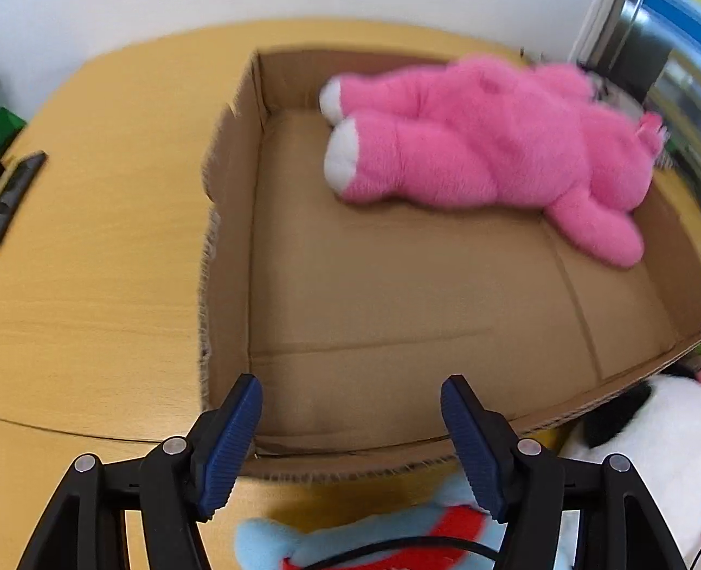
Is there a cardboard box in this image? Yes.
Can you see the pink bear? Yes.
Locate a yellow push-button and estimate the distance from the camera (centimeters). The camera can't see the yellow push-button from here.
